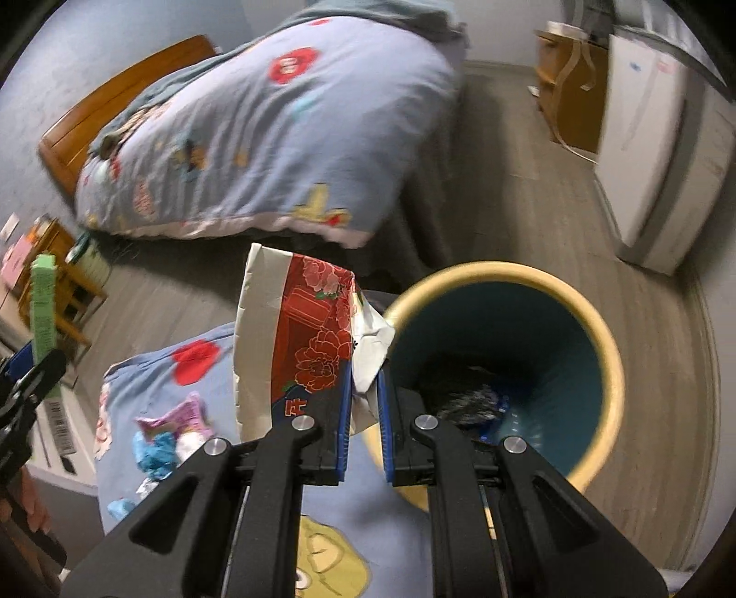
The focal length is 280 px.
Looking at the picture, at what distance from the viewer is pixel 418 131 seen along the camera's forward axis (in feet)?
0.793

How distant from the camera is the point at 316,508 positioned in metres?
0.214

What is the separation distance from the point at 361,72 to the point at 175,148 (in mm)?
485

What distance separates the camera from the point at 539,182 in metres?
0.729

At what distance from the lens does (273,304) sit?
114 millimetres

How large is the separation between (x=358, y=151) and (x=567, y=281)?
568 mm

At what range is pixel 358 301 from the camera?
4.77 inches

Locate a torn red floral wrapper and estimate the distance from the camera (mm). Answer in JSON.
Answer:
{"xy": [318, 341], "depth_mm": 121}

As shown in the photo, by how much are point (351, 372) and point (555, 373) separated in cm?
32.7

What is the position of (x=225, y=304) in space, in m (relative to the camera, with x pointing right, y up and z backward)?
(-0.386, -0.009, -0.721)

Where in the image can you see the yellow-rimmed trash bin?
(612, 368)

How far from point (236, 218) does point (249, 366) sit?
0.390 meters

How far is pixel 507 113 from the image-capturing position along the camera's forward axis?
1067 mm

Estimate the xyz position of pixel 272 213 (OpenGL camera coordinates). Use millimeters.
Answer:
(-117, 112, -335)

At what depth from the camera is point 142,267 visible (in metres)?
0.990

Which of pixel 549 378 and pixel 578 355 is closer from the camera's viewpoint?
pixel 578 355

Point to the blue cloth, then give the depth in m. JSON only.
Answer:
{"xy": [158, 455], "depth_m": 0.231}

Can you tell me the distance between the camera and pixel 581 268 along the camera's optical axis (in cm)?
53.9

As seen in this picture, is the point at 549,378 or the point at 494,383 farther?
the point at 494,383

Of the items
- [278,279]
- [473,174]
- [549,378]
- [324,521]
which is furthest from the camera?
[473,174]
